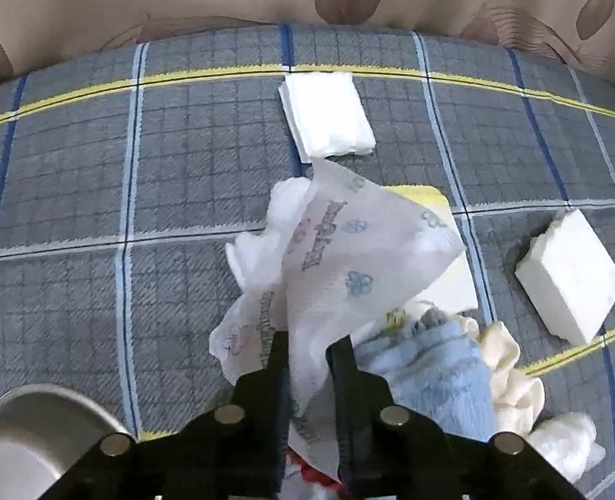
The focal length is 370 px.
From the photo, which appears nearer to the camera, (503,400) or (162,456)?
(162,456)

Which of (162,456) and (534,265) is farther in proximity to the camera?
(534,265)

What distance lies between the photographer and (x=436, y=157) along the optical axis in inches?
9.26

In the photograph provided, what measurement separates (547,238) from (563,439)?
0.12 metres

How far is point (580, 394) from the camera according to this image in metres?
0.19

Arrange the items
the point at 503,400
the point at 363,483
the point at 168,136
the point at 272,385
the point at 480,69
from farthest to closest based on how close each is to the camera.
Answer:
the point at 480,69 → the point at 168,136 → the point at 503,400 → the point at 272,385 → the point at 363,483

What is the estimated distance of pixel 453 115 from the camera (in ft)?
0.81

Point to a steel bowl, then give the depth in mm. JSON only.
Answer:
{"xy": [32, 443], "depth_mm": 126}

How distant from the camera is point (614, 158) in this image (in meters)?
0.28

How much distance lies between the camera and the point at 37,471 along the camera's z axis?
0.11m

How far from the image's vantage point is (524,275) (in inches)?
8.02

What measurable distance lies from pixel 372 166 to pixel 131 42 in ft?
0.65

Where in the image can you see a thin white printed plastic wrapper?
(353, 249)

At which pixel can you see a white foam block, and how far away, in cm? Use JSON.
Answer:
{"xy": [569, 276], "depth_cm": 18.7}

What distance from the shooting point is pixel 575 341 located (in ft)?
0.60

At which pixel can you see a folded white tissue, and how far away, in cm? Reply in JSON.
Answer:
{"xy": [326, 121], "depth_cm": 21.3}

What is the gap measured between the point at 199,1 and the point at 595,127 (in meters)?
0.38

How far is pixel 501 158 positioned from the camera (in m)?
0.24

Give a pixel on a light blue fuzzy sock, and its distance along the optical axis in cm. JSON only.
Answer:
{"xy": [438, 370], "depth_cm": 12.8}

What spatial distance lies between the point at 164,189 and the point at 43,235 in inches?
3.26

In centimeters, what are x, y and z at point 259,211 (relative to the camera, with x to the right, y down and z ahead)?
(-2.7, -2.1, 20.6)

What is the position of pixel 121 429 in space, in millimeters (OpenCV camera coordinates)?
(-95, 92, 157)
